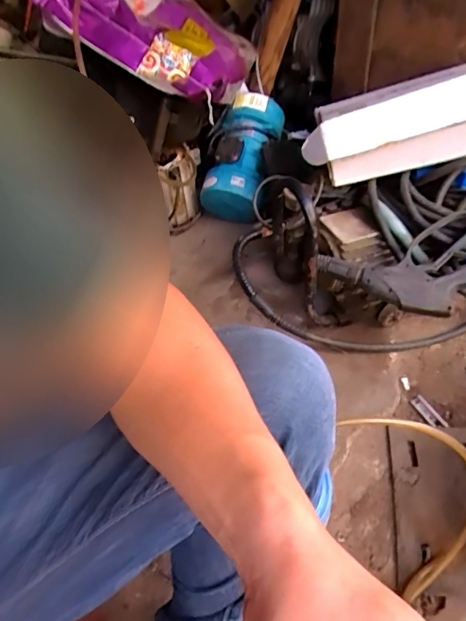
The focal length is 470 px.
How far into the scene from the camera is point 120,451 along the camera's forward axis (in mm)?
351

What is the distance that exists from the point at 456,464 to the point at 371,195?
1.571 ft

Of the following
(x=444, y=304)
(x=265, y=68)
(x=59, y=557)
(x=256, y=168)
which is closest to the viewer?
(x=59, y=557)

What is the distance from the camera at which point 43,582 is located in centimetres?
33.9

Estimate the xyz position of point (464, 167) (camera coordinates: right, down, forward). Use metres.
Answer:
(0.388, -0.240, 0.796)

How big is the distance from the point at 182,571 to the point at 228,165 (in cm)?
86.6

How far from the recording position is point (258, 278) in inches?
40.96

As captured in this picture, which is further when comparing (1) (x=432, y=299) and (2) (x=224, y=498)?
(1) (x=432, y=299)

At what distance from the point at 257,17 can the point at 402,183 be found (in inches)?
38.96

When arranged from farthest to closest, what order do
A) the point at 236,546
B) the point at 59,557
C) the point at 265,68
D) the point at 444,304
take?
the point at 265,68 → the point at 444,304 → the point at 59,557 → the point at 236,546

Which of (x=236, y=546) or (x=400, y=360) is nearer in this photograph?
(x=236, y=546)

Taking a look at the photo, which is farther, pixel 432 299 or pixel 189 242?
pixel 189 242

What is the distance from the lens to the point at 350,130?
81.2 cm

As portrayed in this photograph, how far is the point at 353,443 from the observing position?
775mm

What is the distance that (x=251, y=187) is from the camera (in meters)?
1.097

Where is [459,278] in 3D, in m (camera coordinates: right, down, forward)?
(0.351, -0.049, 0.736)

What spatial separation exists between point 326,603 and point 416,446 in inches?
26.75

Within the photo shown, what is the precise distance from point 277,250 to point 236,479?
0.740 meters

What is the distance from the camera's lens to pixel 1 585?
0.328 m

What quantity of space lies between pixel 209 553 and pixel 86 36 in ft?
3.028

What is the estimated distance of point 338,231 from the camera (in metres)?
0.840

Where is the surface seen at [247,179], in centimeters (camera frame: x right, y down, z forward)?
(3.3, -30.4, 110.0)

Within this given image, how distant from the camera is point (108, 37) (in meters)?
0.881
